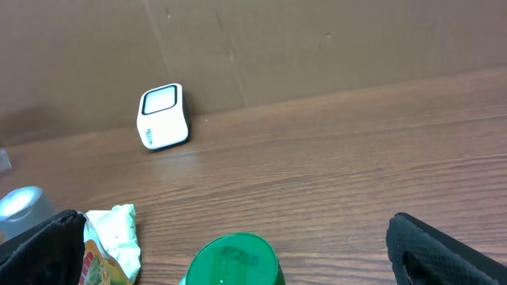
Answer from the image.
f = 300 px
> how far to the green-lidded jar from the fingertips
Measure in metres. Digits only.
0.132
